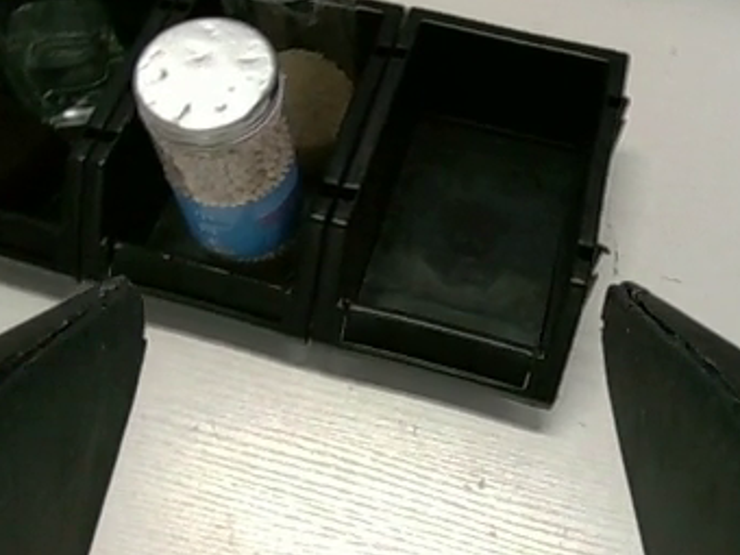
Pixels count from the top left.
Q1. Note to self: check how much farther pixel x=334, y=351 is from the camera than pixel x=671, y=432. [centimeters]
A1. About 33.2 cm

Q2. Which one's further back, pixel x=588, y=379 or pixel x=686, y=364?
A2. Pixel x=588, y=379

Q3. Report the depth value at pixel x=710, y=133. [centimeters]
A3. About 50.0 cm

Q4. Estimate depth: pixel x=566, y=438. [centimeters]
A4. About 42.0 cm

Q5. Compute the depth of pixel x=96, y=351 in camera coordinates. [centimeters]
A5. About 13.1 cm

